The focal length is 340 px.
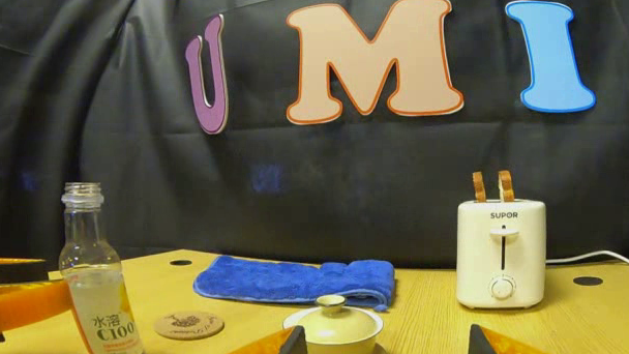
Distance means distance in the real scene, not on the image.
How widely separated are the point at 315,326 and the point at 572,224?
577 millimetres

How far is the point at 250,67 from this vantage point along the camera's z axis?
82.9 cm

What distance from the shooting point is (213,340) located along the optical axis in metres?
0.351

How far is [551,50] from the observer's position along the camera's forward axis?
0.515 meters

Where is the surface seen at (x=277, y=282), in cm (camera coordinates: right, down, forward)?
(-6.8, 19.6, 52.8)

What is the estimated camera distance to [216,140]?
87.1 cm

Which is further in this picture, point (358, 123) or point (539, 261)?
point (358, 123)

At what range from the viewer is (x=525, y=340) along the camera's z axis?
271mm

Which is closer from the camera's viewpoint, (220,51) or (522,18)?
(522,18)

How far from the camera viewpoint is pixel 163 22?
1.061 metres

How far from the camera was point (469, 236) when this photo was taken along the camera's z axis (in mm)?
413

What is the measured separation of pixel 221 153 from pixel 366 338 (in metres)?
0.720

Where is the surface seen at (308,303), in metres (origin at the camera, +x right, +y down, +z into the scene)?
(-0.016, 0.220, 0.478)

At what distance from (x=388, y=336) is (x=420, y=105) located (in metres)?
0.512

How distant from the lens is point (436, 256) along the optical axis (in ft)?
2.159

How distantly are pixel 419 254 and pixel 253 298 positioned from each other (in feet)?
1.231

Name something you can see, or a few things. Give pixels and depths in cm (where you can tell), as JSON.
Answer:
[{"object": "bottle", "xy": [101, 295]}, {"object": "white toaster", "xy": [500, 252], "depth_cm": 37.6}, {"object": "lidded teacup", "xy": [332, 335], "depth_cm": 24.5}]

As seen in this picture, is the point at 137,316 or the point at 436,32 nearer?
the point at 137,316
